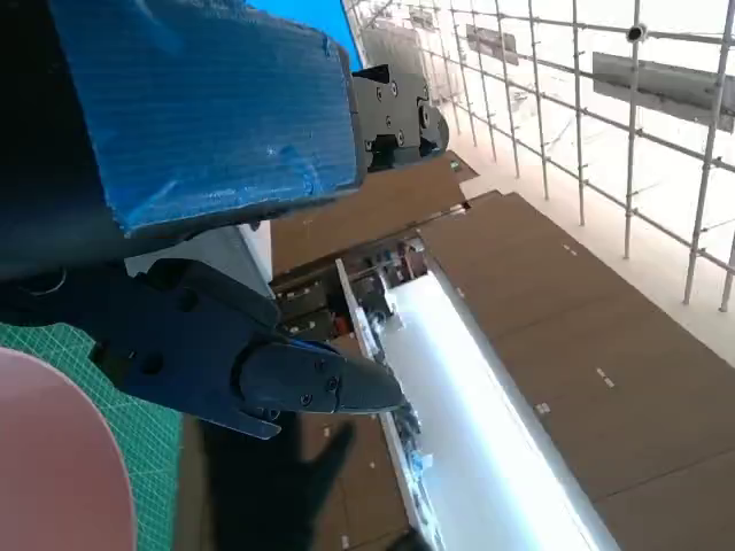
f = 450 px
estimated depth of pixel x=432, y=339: 323.5cm
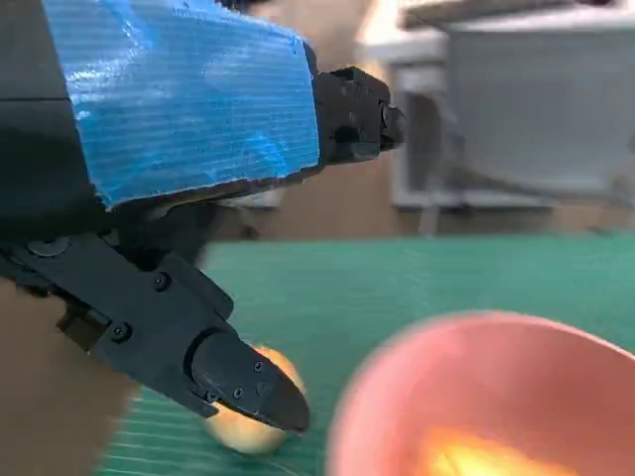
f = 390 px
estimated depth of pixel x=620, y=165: 84.0cm
